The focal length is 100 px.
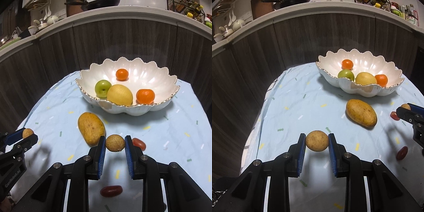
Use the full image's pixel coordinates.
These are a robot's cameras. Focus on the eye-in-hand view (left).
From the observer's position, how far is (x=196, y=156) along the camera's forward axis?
11.8 cm

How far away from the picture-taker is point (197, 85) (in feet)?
1.433

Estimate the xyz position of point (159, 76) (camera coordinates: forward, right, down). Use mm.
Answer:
(291, 173, -102)

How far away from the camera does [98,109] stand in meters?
0.254

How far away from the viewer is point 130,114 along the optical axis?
0.644 feet

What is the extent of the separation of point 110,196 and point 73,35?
2.362 ft

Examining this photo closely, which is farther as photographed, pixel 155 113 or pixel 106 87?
pixel 106 87

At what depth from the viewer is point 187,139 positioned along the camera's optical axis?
150mm

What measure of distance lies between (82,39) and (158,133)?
61.3 cm

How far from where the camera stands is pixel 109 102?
16.8 centimetres

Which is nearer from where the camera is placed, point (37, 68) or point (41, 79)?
point (37, 68)

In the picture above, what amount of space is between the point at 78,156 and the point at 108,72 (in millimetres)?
295

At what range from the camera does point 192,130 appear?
162 mm

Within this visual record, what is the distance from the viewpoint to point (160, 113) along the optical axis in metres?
0.219

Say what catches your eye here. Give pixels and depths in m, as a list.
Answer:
- yellow citrus (120,94): 0.212 m
- mango (91,128): 0.178 m
- green apple (102,88): 0.254 m
- white bowl (146,109): 0.167 m

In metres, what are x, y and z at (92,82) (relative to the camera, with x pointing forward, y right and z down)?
(0.311, -0.045, -0.073)

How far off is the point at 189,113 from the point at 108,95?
0.221 m

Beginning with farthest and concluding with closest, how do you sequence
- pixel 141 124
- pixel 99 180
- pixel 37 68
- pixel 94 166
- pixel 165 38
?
pixel 37 68
pixel 165 38
pixel 141 124
pixel 99 180
pixel 94 166
